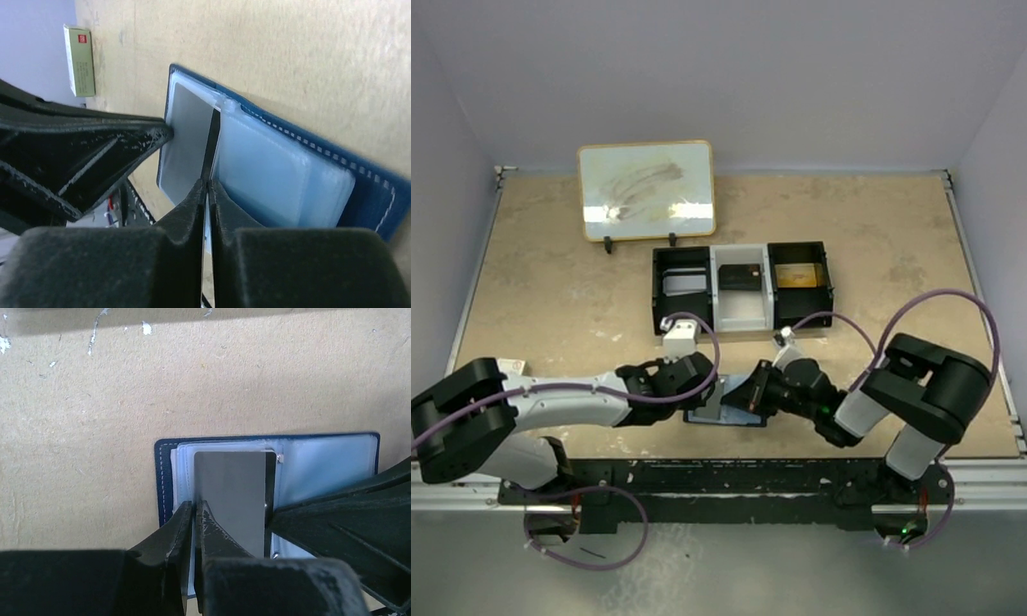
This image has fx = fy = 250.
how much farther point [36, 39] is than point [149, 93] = 29.9 centimetres
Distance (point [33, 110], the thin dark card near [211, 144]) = 10.5 centimetres
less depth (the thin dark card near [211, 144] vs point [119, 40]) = The thin dark card near [211, 144]
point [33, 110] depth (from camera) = 14.5 centimetres
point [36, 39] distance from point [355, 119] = 65.6 centimetres
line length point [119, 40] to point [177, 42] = 14.9 centimetres
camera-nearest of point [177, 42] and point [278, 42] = Point [278, 42]
